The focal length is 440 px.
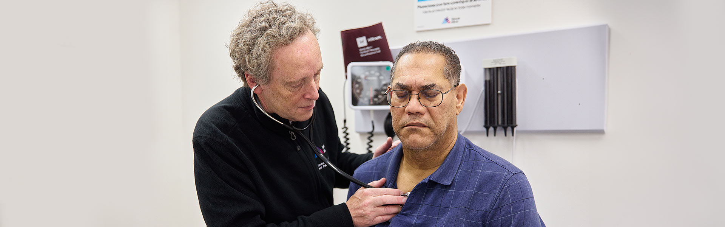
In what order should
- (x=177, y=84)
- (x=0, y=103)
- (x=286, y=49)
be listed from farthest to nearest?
1. (x=177, y=84)
2. (x=0, y=103)
3. (x=286, y=49)

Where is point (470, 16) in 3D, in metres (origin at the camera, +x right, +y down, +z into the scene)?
(0.45, -0.40, 1.80)

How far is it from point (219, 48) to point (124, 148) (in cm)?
70

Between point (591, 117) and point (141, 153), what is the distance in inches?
75.2

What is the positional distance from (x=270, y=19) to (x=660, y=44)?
1.32 m

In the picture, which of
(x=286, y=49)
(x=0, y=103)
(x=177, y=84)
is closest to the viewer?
(x=286, y=49)

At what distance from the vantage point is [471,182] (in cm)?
114

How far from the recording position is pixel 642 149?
1548 millimetres

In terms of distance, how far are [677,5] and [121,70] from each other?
218 centimetres

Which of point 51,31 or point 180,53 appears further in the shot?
point 180,53

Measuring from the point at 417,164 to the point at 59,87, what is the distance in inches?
54.0

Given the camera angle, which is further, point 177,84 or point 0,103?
point 177,84

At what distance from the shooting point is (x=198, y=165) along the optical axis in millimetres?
1226

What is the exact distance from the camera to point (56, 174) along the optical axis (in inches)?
63.6

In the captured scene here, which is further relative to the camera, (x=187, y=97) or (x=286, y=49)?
(x=187, y=97)

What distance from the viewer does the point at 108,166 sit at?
1805 millimetres

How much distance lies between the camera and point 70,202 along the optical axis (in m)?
1.66

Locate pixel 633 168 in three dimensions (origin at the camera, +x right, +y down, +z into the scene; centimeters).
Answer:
(97, 20, 156)

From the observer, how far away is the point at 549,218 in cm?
172

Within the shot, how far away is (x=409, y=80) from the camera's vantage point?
45.6 inches

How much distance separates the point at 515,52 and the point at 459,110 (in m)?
0.60

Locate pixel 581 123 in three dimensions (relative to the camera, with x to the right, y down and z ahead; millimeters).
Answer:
(809, 37, 1611)

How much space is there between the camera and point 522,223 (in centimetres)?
102
